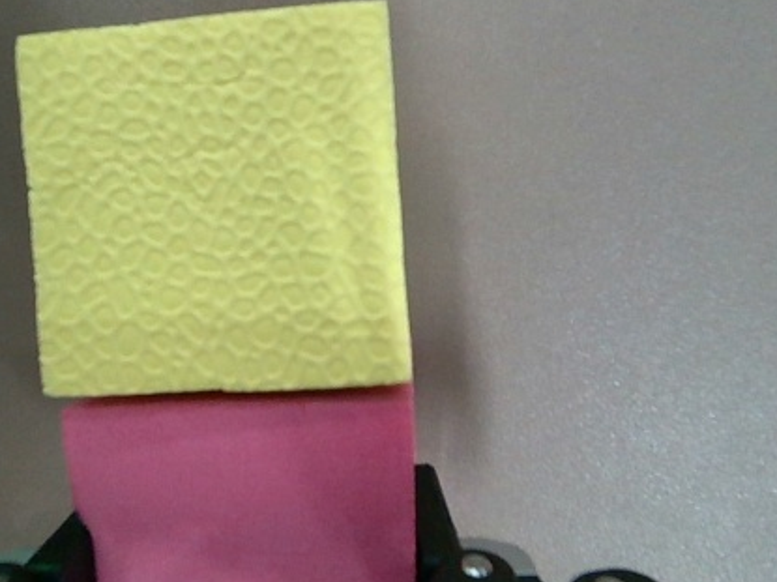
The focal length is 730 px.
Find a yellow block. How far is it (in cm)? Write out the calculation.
Position in the image: (210, 156)
Edge pixels: (200, 17), (227, 390)
Size in the image = √((227 − 200)² + (390 − 17)²) = 374 px
True size ≈ 5.9 cm
Depth = focal length × true size / size in the image = 730 × 5.9 / 374 = 11.5 cm
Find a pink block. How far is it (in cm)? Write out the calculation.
Position in the image: (251, 519)
Edge pixels: (94, 544), (414, 531)
Size in the image = √((414 − 94)² + (544 − 531)²) = 320 px
True size ≈ 5.3 cm
Depth = focal length × true size / size in the image = 730 × 5.3 / 320 = 12.1 cm
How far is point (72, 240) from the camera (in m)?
0.118
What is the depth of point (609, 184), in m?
0.164
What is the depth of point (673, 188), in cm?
16.2
